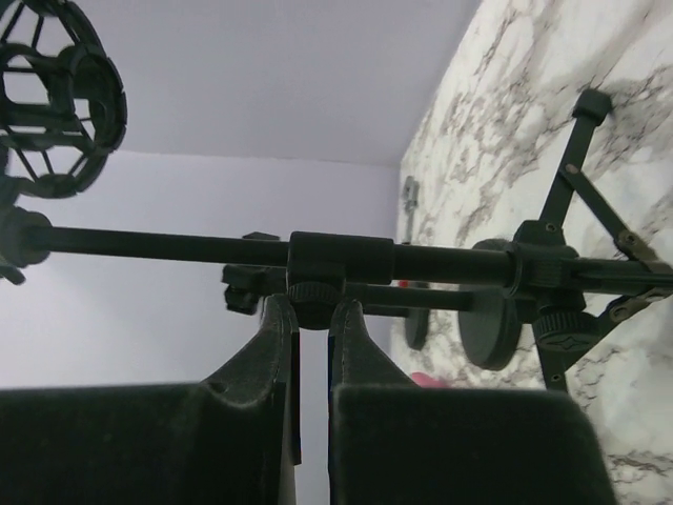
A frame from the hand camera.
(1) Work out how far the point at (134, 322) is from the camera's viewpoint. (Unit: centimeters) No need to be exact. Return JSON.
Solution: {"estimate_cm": 92}
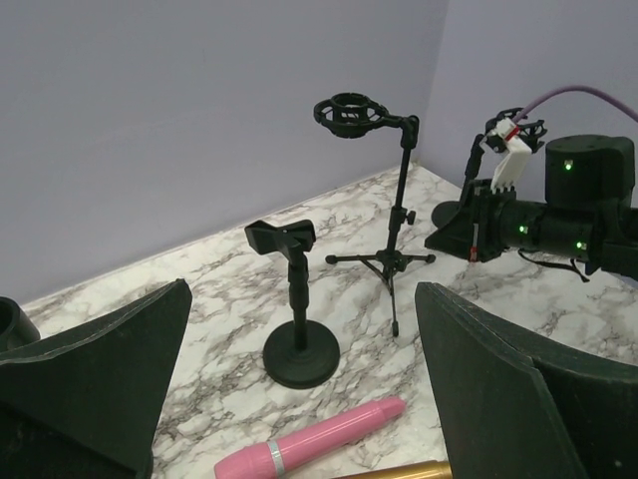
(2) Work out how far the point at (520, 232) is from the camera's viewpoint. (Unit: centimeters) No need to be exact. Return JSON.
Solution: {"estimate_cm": 44}
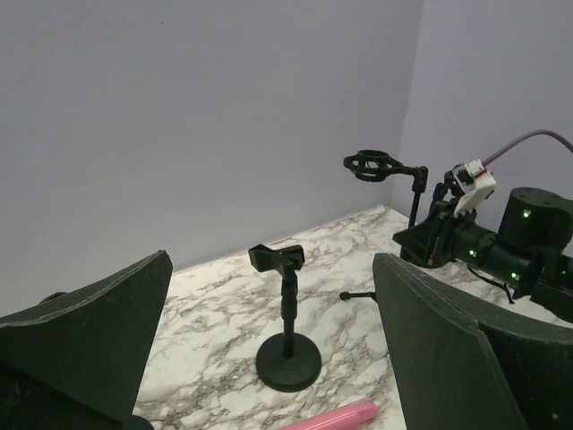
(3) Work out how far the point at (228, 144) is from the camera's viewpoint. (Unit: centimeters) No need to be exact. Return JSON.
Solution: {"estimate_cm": 73}
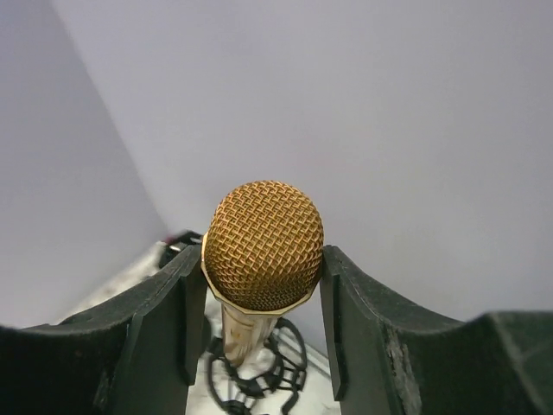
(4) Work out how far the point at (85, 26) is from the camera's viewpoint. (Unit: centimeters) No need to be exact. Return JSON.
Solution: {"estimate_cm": 49}
